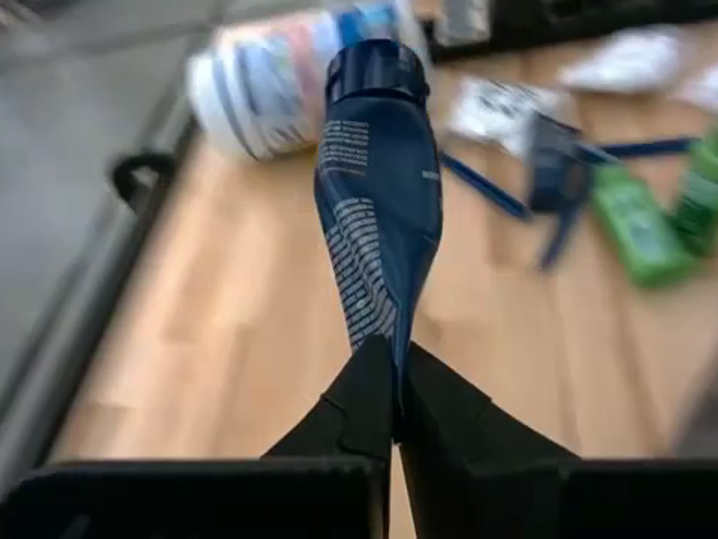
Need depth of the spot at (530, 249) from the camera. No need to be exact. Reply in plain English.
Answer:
It's roughly 36 cm from the lens.
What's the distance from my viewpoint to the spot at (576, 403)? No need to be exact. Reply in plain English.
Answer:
It's 29 cm away.
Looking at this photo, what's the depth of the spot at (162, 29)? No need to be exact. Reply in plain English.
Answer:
It's 280 cm away.
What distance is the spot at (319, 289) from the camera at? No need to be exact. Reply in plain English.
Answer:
About 38 cm.
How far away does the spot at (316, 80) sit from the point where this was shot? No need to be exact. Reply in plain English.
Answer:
Estimated at 42 cm.
